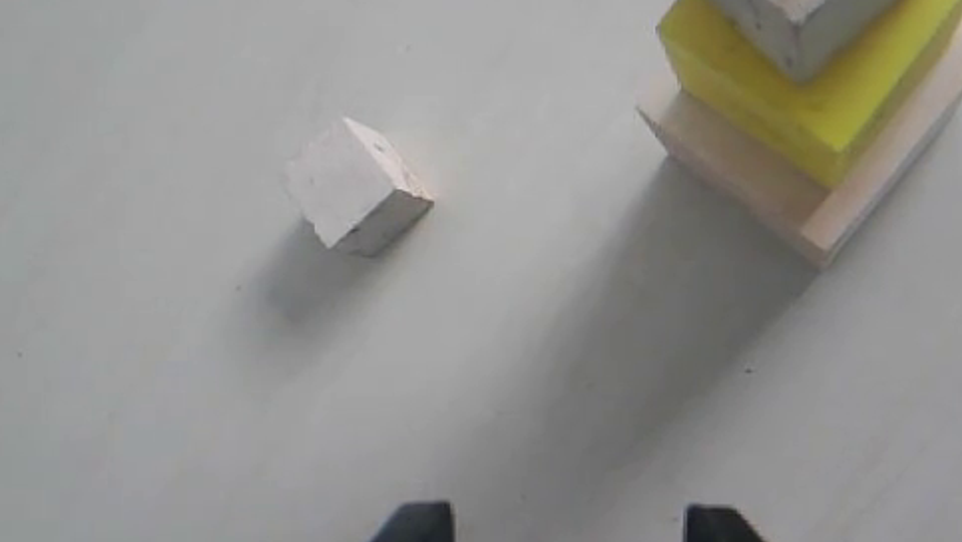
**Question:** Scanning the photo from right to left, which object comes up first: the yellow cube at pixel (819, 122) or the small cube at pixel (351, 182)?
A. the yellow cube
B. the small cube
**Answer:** A

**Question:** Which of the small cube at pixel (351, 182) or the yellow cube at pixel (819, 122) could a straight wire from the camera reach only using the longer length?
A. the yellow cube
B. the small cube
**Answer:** B

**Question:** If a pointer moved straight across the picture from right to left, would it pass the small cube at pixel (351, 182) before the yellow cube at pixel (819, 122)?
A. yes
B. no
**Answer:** B

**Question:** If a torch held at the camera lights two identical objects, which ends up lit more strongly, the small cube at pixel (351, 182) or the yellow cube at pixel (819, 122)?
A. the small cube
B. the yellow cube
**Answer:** B

